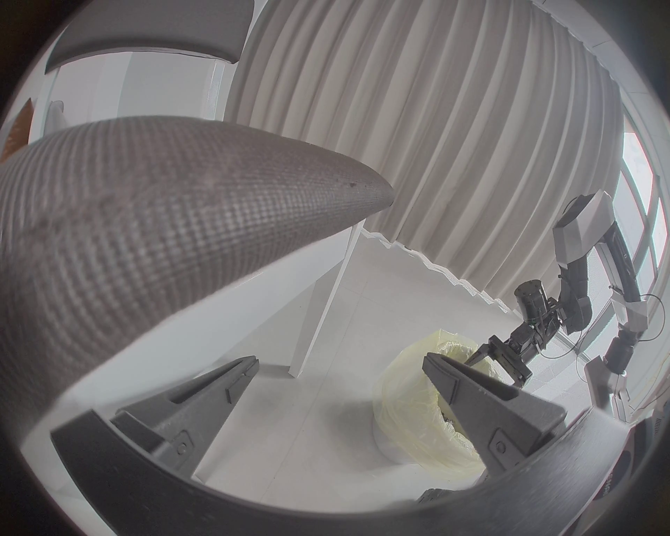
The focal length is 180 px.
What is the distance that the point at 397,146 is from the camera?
97.7 centimetres

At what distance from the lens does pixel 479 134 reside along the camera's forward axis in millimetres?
716

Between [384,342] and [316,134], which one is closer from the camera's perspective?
[384,342]

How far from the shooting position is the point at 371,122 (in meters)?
0.95

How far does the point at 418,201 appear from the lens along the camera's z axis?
43.50 inches

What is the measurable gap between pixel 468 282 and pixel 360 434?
1181mm

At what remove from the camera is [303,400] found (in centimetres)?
36.5

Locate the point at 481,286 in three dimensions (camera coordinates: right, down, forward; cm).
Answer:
(97.4, 12.1, 100.2)

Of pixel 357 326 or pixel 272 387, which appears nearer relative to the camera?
pixel 272 387

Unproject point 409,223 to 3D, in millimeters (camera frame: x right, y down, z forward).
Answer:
(520, -309, 1193)

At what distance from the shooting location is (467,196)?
0.90 metres

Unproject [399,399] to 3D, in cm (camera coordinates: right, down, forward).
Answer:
(10.0, 20.5, 23.5)

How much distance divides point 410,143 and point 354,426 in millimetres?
1341

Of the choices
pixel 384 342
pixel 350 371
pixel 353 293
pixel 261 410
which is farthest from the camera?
pixel 353 293

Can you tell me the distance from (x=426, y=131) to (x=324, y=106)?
2.329 ft

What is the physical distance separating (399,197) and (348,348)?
103.4 cm

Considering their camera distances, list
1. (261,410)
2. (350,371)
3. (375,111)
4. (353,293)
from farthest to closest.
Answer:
(375,111)
(353,293)
(350,371)
(261,410)

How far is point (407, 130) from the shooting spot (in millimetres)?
897

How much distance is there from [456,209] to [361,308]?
89.4 cm

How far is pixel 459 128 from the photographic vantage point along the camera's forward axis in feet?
2.47

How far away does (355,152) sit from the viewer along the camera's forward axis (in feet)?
3.60

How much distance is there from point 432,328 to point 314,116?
1453 mm
